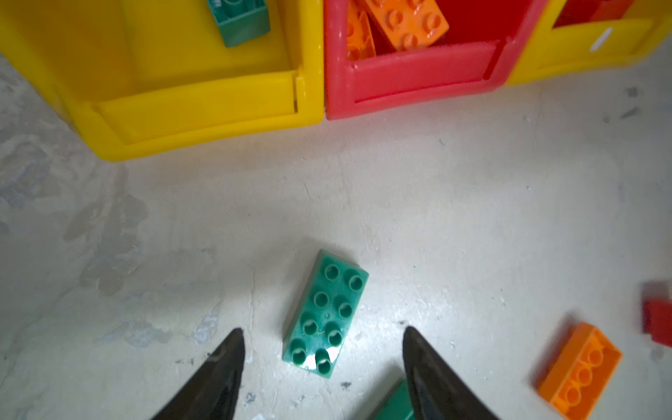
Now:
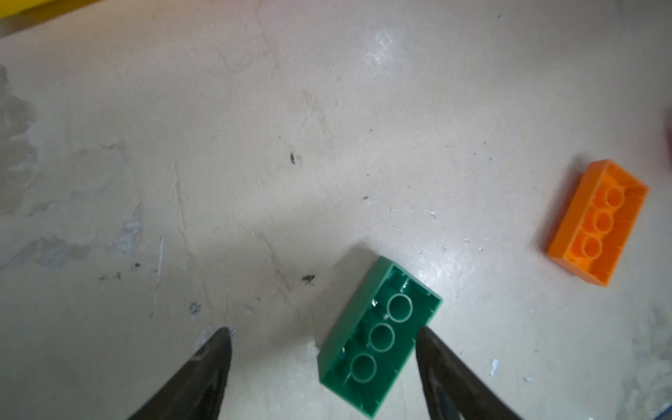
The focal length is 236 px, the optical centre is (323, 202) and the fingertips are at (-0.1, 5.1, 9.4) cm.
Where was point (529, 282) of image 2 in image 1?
[520, 411]
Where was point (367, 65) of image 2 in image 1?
[419, 212]
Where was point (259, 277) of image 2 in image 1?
[306, 378]
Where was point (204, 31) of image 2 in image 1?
[294, 164]
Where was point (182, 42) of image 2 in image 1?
[276, 171]
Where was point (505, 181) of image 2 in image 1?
[512, 323]
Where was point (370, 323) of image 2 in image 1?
out of view
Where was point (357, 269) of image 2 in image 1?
[386, 382]
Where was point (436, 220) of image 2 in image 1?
[454, 349]
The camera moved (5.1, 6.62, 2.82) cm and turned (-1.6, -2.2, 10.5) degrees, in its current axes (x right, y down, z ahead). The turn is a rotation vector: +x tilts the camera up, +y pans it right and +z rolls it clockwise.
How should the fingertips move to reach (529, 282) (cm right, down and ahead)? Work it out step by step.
Same point in image 1: (520, 411)
Lens distortion: small, but non-square pixels can throw off triangulation
Depth by eye ~ 14.7 cm
Right of the camera ~ 13.0 cm
Down from the camera ~ 4.7 cm
From the fingertips = (right, down, depth) - fingertips = (13.0, 4.7, 14.7) - (-0.1, 5.1, 9.4) = (13.1, -0.4, 5.3) cm
Between the fingers? no
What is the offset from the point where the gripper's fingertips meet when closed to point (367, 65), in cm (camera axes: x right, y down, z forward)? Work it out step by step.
Same point in image 1: (419, 212)
Lens distortion: small, but non-square pixels can throw off triangulation
Depth by eye ~ 14.3 cm
Right of the camera ~ 2.7 cm
Down from the camera ~ -7.8 cm
From the fingertips = (right, down, depth) - fingertips = (2.7, -7.8, 14.3) - (-0.1, 5.1, 9.4) = (2.8, -12.9, 4.9) cm
Between the fingers? no
